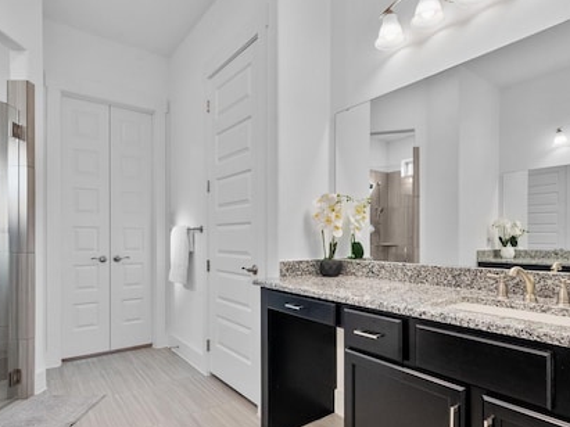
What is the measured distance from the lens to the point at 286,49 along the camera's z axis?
2.38 meters

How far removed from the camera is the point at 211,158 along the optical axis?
3.12m

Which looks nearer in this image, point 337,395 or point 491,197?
point 491,197

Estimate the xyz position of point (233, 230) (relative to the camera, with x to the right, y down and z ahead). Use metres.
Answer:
(-0.35, 0.13, 2.78)

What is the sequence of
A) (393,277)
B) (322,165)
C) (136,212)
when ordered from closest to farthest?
(393,277), (322,165), (136,212)

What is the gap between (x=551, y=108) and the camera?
152 centimetres

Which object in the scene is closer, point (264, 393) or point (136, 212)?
point (264, 393)

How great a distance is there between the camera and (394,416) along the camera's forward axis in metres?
1.29

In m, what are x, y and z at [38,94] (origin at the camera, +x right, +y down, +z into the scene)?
(-1.75, -0.83, 3.00)

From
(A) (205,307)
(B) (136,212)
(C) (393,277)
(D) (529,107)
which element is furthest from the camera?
(B) (136,212)

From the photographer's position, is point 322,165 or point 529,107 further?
point 322,165

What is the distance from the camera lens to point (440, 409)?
1.14 m

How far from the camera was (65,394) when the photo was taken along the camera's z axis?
9.06ft

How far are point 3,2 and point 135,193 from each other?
66.8 inches

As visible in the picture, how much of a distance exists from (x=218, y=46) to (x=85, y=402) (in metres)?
2.73

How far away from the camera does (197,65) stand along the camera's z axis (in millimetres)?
3494

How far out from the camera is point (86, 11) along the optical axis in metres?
3.43

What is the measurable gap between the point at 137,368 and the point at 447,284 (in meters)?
2.71

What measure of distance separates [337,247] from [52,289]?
8.18ft

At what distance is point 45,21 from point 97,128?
904 mm

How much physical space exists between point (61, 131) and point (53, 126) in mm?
106

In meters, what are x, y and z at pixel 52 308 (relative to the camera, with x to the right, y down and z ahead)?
(-1.91, 0.80, 3.31)

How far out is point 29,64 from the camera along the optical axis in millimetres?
2945
